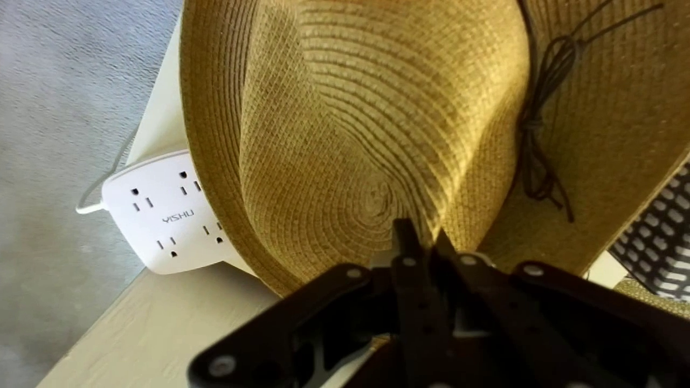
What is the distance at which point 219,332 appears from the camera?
36.5cm

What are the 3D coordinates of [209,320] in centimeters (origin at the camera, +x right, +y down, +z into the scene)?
(-13.0, 11.6, 37.2)

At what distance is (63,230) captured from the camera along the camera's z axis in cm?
121.3

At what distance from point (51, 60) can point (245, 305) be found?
1021 millimetres

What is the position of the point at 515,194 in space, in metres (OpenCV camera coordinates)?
(0.084, -0.001, 0.198)

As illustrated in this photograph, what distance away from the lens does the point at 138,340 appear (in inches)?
12.89

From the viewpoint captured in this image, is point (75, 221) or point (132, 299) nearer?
point (132, 299)

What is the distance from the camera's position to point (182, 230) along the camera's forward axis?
0.343 meters

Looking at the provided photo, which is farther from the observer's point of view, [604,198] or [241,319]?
[241,319]

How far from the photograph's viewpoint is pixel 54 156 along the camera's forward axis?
1.126m

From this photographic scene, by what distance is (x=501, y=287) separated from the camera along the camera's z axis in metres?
0.107

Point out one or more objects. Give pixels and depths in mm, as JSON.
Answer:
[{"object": "hat", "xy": [334, 178], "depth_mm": 198}, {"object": "white power strip", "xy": [172, 215], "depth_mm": 338}]

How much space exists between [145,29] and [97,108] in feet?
0.855

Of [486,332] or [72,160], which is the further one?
[72,160]

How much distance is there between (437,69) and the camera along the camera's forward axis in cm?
14.7

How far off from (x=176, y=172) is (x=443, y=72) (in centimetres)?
24.9

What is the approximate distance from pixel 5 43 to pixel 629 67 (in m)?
1.351

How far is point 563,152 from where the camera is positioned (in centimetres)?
18.2
